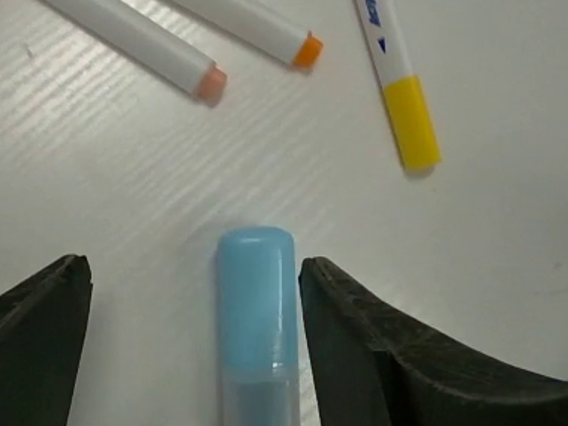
Of the two, the blue marker seen at column 255, row 405 and the surface at column 26, row 405, the one nearest the camera is the surface at column 26, row 405.
Between the surface at column 96, row 35 and the surface at column 471, row 249, the one lying at greater depth is the surface at column 471, row 249.
Measured from the camera, the closer of the surface at column 69, row 56 and the surface at column 477, row 368 is the surface at column 477, row 368.
Going straight from the blue marker seen at column 255, row 405 to the surface at column 251, row 228 covers 53mm.
The estimated depth of the surface at column 251, row 228 from the camera is 180mm.
In this image, the depth of the surface at column 385, row 293 is roughly 204mm.
Between the surface at column 385, row 293 and the surface at column 477, row 368, the distance is 123mm.
